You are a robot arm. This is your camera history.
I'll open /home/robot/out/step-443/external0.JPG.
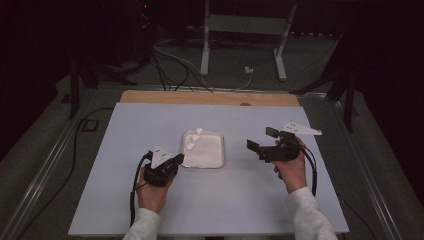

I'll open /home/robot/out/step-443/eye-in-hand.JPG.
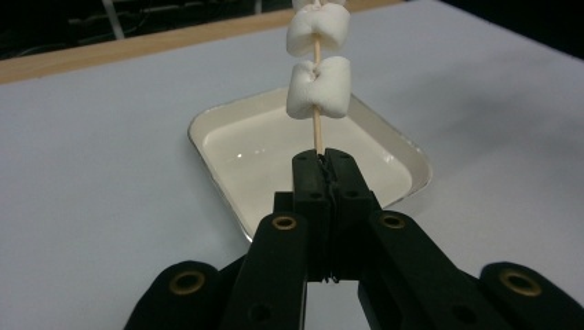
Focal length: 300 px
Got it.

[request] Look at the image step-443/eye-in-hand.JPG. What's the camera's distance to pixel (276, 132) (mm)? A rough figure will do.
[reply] Pixel (276, 132) is at a depth of 261 mm.
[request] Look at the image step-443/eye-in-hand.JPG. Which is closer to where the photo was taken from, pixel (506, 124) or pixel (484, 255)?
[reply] Depth-wise, of pixel (506, 124) and pixel (484, 255), the nearer is pixel (484, 255).
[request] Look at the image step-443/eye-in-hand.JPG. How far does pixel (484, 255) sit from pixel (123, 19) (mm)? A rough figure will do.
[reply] Measured in 3D, the distance from pixel (123, 19) to pixel (484, 255) is 2070 mm.
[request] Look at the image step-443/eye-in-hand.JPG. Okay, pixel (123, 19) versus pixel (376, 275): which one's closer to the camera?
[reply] Between pixel (123, 19) and pixel (376, 275), the one more in the foreground is pixel (376, 275).
